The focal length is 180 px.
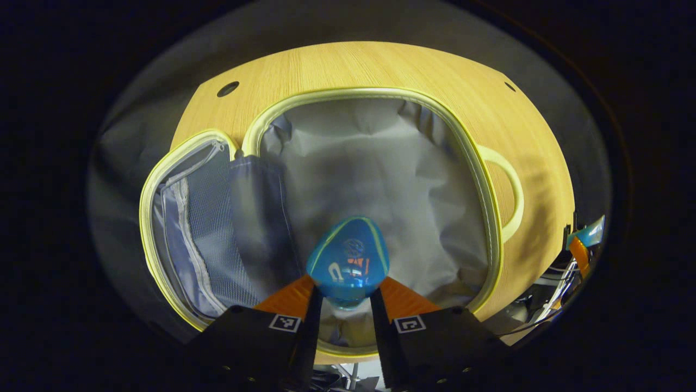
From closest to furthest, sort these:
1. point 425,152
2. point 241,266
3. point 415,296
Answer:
point 415,296 → point 241,266 → point 425,152

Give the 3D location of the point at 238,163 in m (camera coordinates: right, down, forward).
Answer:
(-0.100, -0.037, 0.135)

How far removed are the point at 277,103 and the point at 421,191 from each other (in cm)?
20.8

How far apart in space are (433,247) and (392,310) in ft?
0.44

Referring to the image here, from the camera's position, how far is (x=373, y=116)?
19.2 centimetres

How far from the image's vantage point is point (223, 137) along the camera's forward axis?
147mm

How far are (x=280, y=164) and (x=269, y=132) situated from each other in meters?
0.05

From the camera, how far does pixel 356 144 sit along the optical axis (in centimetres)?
21.9

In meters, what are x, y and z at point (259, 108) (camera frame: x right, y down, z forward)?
(-0.144, -0.168, 0.222)

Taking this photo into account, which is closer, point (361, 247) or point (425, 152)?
point (361, 247)

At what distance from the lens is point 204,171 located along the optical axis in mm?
167

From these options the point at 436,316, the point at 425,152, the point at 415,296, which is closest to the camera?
the point at 436,316

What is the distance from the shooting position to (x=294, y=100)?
0.16 meters

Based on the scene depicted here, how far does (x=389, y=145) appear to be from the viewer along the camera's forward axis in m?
0.22

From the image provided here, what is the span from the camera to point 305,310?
8.1 cm

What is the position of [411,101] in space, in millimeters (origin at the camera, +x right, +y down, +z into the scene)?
(73, -124, 158)

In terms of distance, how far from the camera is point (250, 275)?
12.3cm

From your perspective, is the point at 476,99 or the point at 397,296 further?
the point at 476,99

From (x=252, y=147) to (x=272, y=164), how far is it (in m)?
0.04

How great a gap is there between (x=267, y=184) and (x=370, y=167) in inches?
4.87

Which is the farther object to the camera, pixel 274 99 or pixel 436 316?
pixel 274 99

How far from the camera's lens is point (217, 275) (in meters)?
0.15

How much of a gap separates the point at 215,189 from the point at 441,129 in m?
0.28
